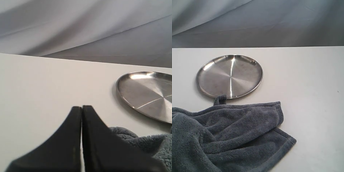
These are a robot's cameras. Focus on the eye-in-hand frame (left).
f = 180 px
what depth is the plate at (158, 95) at
A rough figure will do. Answer: That's 0.51 m.
Tell me which of the spot at (165, 60) and the spot at (45, 116) is more distant from the lens. Answer: Looks like the spot at (165, 60).
is the camera less than 0.04 m away from the spot at (71, 124)
True or false? Answer: False.
how far away is the spot at (58, 20) from the camera in this shot
A rough figure will do. Answer: 1.05 m or so.
Report the depth value at the spot at (8, 98). A rough figure will do. Answer: It's 0.45 m away.
